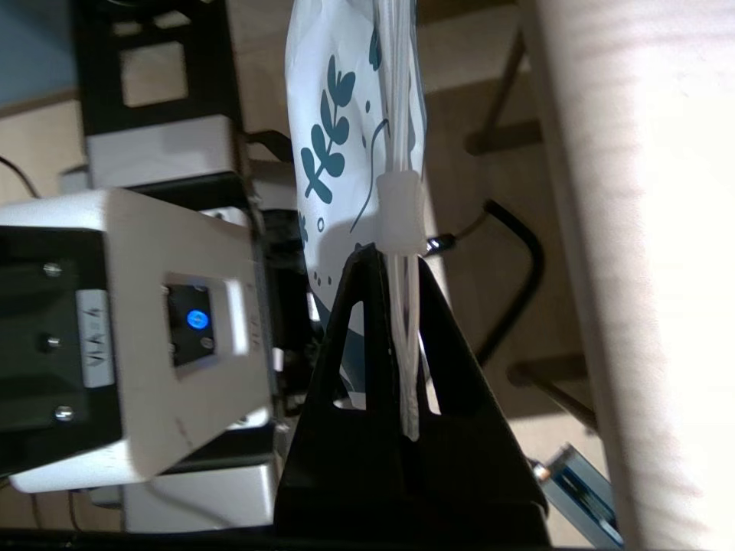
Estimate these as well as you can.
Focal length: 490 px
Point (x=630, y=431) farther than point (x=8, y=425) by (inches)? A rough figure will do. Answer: 2 inches.
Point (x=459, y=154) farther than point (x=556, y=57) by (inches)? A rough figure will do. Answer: 28 inches.
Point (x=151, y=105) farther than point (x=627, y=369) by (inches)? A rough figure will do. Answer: 8 inches.
